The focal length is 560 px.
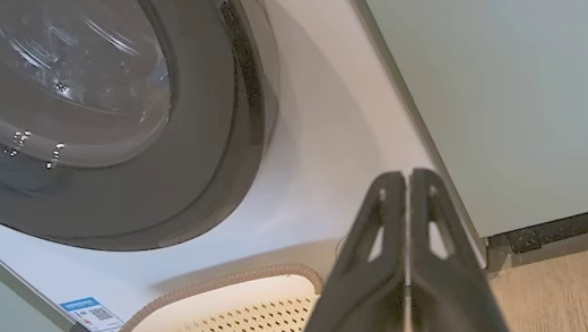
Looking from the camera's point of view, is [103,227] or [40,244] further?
[40,244]

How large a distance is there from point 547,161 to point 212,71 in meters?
0.322

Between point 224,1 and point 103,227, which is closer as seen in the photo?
point 224,1

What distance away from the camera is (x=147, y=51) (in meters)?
0.525

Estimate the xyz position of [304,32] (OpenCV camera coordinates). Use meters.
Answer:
(0.008, -0.113, 0.468)

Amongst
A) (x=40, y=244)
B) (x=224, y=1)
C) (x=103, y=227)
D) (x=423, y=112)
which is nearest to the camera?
(x=224, y=1)

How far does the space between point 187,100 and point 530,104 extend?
308 millimetres

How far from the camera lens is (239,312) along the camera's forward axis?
70.3cm

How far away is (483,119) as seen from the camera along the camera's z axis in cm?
49.0

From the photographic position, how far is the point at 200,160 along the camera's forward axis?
546 millimetres

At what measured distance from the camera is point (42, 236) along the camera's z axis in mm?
682

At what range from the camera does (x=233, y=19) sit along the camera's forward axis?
43.3 centimetres

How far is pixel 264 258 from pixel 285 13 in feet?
1.080

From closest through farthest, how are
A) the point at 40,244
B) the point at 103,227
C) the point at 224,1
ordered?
the point at 224,1 → the point at 103,227 → the point at 40,244

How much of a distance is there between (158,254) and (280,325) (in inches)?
6.72

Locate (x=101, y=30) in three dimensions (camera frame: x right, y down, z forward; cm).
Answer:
(-17.2, -12.4, 53.2)

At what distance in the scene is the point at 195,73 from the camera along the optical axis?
48.8 centimetres

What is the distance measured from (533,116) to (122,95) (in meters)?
0.394

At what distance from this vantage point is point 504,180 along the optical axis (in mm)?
533

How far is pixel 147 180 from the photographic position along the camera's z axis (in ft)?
1.965

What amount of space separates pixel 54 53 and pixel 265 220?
267 mm

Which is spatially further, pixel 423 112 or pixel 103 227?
pixel 103 227

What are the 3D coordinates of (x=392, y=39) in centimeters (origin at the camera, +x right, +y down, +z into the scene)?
(8.1, -10.6, 45.3)
